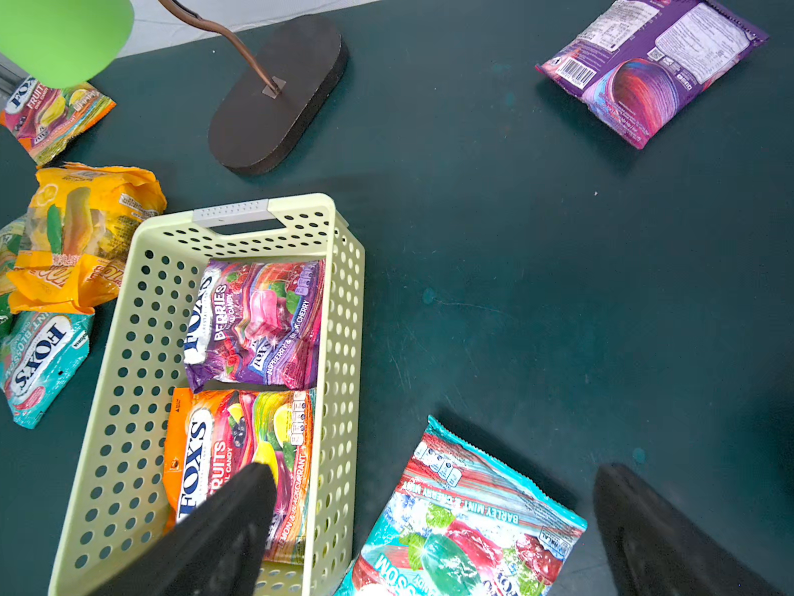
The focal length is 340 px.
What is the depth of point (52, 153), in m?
0.497
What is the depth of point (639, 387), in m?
0.275
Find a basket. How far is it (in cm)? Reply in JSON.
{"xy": [119, 509], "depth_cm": 28.7}
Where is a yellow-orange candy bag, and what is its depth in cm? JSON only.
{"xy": [89, 207], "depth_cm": 38.2}
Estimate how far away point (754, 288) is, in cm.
27.6
